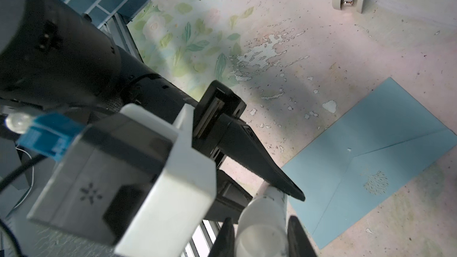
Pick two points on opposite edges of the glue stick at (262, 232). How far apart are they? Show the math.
Actual span: about 2.0 cm
Edge pixels: (236, 232), (287, 232)
Apparent span = 287 - 236 = 51 px
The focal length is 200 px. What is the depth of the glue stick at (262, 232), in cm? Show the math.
Distance from the camera = focal length * actual span / apparent span = 200 * 2.0 / 51 = 7.8 cm
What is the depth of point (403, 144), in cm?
26.9
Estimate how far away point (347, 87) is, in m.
0.310
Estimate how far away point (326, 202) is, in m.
0.282
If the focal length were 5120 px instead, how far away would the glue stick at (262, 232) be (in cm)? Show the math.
Distance from the camera = focal length * actual span / apparent span = 5120 * 2.0 / 51 = 200.8 cm
